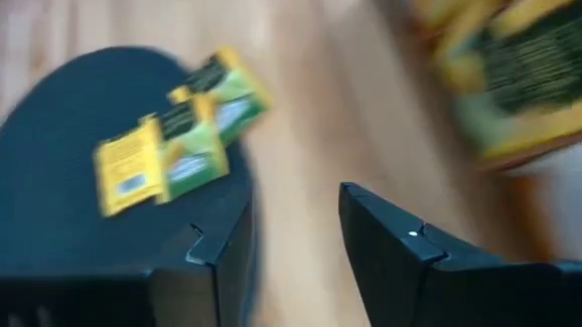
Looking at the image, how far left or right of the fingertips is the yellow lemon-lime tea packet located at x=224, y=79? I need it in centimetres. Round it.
Left by 5 centimetres
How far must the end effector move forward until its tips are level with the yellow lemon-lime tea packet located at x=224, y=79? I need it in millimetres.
Approx. 180 millimetres
